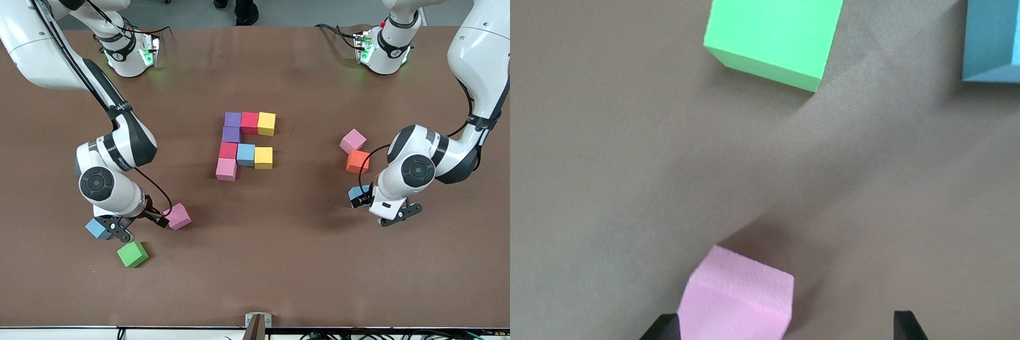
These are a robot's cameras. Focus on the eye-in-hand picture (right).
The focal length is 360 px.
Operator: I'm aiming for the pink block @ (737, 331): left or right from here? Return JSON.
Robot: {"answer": "left"}
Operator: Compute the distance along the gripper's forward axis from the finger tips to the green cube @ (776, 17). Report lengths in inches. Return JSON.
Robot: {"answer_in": 1.0}
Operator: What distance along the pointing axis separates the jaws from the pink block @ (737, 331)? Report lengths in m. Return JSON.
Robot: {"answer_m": 0.034}
